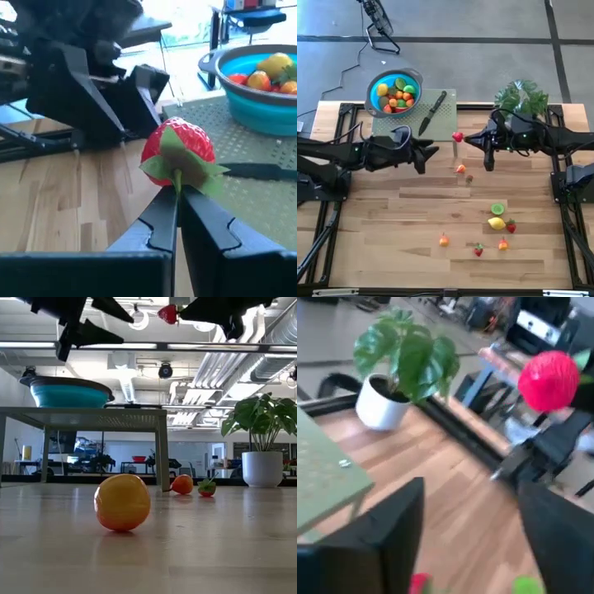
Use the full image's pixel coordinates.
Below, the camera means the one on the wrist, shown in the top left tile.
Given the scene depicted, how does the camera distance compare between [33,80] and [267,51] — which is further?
[267,51]

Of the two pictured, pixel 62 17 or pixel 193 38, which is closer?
pixel 62 17

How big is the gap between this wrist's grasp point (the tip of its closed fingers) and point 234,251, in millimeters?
53

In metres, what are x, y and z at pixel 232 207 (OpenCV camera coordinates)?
(0.089, 0.063, 0.282)

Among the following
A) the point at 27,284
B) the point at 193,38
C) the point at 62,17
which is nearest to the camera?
the point at 27,284

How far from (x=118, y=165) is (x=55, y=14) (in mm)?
383

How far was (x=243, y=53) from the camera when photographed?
0.435m

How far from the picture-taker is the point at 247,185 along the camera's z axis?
0.305 m

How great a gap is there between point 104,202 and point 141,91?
0.314 metres

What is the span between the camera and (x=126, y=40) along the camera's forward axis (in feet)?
2.999

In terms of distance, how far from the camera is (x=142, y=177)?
54.5cm

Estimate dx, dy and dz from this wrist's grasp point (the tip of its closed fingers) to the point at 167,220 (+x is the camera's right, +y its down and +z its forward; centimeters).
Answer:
(-0.8, 0.1, -3.7)

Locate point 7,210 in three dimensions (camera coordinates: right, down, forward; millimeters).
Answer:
(-263, 116, 502)

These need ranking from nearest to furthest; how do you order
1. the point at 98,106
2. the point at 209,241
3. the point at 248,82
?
1. the point at 209,241
2. the point at 98,106
3. the point at 248,82

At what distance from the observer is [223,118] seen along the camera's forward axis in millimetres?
417

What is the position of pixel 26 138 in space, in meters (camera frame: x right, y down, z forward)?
(-0.271, -0.023, 0.601)

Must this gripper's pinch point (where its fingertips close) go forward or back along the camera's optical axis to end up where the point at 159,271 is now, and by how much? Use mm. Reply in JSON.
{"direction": "back", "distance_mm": 75}

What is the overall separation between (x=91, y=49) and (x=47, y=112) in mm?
71

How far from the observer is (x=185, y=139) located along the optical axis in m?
0.110

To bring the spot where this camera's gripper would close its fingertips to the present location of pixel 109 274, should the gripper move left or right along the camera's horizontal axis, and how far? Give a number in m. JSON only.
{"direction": "left", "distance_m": 0.018}

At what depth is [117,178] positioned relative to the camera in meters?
0.551

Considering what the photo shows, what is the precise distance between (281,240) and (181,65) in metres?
3.058

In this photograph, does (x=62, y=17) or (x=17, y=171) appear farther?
(x=17, y=171)

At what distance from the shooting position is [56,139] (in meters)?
0.661

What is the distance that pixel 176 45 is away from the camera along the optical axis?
3.404m

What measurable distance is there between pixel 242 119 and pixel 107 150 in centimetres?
34.3

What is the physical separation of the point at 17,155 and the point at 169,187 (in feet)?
1.991
